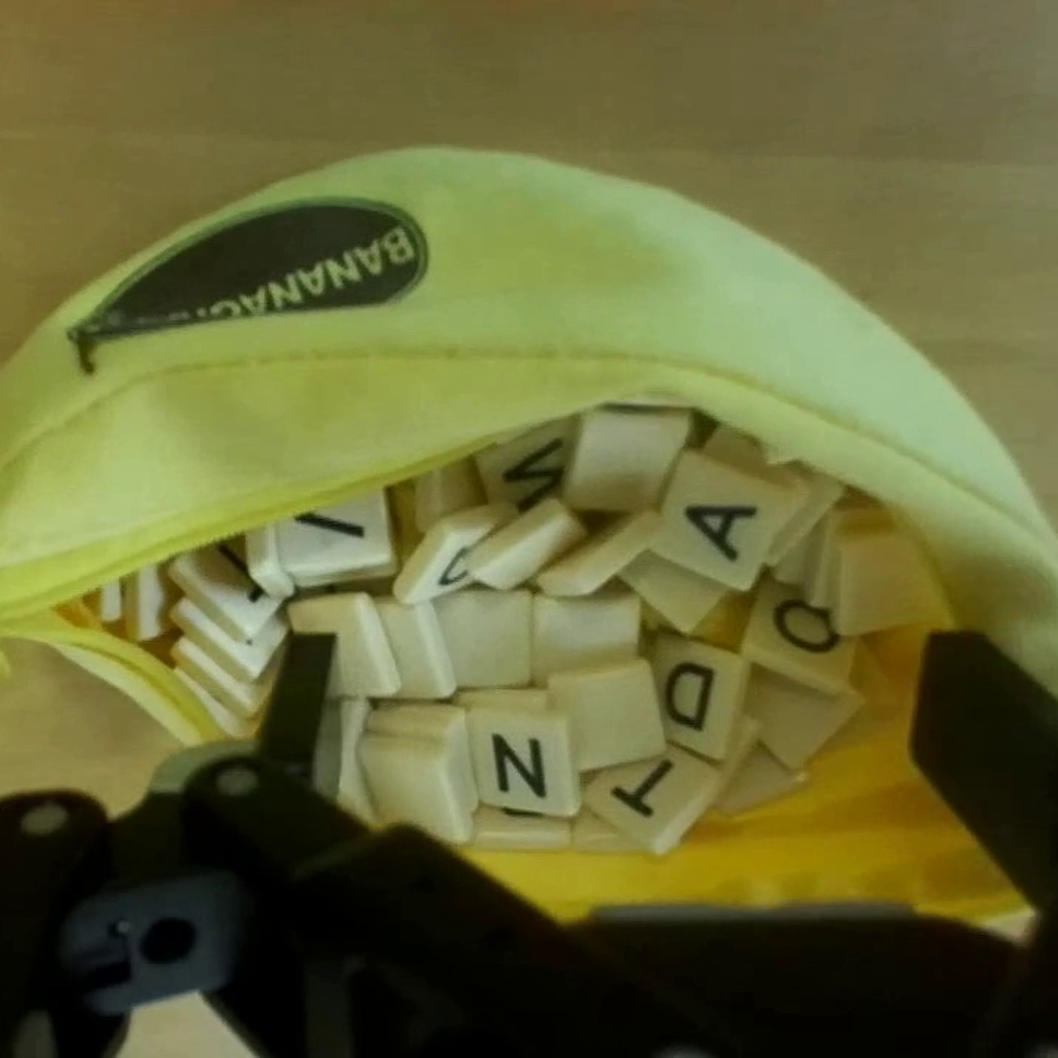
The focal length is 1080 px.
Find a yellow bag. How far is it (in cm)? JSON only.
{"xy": [428, 299], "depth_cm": 14.8}
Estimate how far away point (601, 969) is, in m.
0.078
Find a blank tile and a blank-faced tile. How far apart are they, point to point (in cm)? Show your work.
Blank tile: pixel (584, 626), depth ≈ 18.7 cm
Blank-faced tile: pixel (479, 614), depth ≈ 18.6 cm
Difference across the image ≈ 1.8 cm
Depth difference = 18.7 − 18.6 = 0.1 cm
Straight-line distance = √(difference across the image² + depth difference²) = √(1.8² + 0.1²) = 1.8 cm
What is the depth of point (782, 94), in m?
0.174
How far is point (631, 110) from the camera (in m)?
0.175
